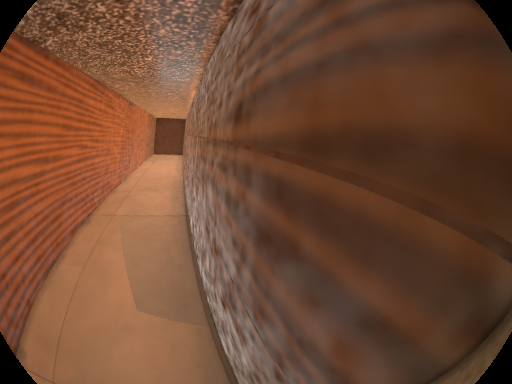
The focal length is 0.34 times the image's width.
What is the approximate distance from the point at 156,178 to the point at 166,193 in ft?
2.10

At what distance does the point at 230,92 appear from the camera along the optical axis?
0.30m

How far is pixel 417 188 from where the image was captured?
5.0cm

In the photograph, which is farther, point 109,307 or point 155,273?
point 155,273

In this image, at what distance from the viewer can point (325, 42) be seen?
0.09m

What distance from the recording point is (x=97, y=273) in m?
0.52

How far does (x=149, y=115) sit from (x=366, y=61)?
400.6 centimetres

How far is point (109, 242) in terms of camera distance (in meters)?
0.74

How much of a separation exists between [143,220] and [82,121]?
852mm

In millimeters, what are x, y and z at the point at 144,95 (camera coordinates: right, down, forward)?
(-1197, -1036, 1420)

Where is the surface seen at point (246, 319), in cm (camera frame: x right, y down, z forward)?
(-1.4, 19.4, 21.8)

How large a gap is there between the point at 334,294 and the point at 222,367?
1.792 ft

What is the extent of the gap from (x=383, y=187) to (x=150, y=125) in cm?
427.7

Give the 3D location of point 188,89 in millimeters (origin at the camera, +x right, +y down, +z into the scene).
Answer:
(-599, -910, 1297)

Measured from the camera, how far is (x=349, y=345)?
0.07 meters

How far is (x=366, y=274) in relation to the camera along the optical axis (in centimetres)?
7.0

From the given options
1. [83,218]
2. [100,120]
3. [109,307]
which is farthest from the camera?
[100,120]

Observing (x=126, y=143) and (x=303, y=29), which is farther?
(x=126, y=143)

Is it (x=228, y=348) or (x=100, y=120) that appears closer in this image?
(x=228, y=348)

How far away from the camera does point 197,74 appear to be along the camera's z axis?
3.029 ft

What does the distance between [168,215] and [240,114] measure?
47.48 inches

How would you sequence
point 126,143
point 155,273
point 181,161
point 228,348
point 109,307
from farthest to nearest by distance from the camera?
point 181,161, point 126,143, point 155,273, point 109,307, point 228,348

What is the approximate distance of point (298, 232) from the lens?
0.12m
